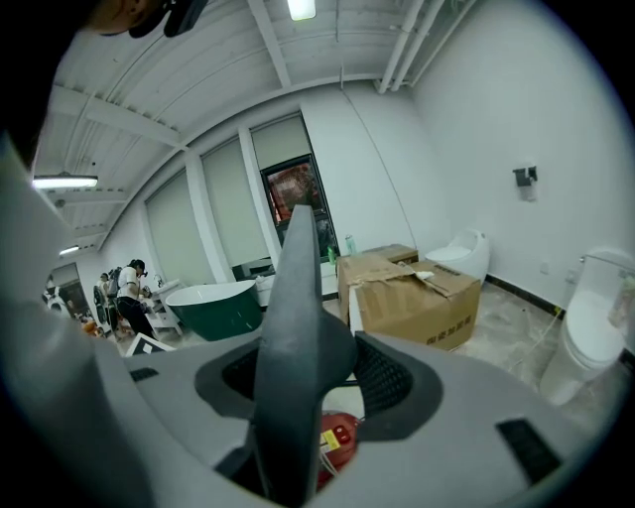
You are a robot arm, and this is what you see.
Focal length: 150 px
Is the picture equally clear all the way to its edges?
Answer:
No, the wide-angle view is distorted and the edges are dark and blurry.
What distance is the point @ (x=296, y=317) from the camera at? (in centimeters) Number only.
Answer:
8
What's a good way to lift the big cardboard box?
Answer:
Use both hands and support the bottom.
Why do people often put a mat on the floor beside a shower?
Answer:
It soaks up drips and helps keep people from slipping on a wet floor.
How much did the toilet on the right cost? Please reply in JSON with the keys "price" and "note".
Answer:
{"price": null, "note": "The photo doesn't show what the toilet cost, so I can't tell."}
